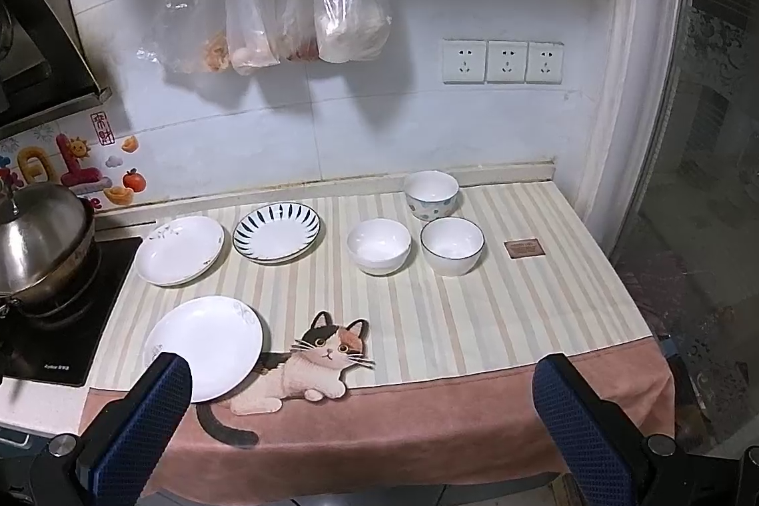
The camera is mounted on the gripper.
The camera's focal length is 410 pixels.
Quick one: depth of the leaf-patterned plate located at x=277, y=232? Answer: 0.86 metres
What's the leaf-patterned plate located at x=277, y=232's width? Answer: 0.19 metres
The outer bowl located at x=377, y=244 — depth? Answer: 0.79 metres
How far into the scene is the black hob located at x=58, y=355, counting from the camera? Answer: 0.62 metres
